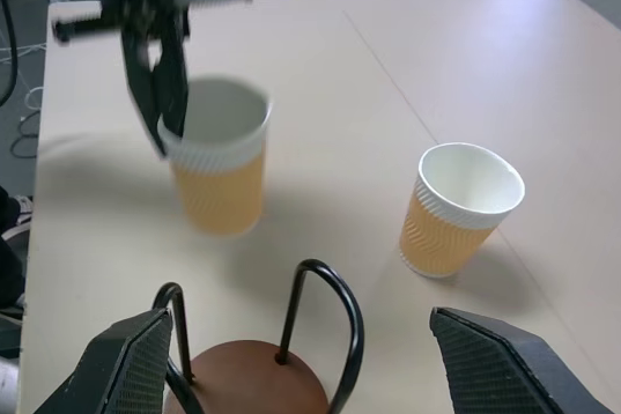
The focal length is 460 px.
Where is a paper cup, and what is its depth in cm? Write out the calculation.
Pixel: (467, 187)
Edge pixels: (402, 256), (494, 153)
Size in pixels = sqrt((494 - 402)^2 + (256 - 153)^2) = 138 px
True size: about 10.1 cm
Distance = focal length * true size / size in pixels = 460 * 10.1 / 138 = 33.7 cm
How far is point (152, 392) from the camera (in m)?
0.087
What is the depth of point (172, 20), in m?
0.246
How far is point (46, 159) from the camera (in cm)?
42.9
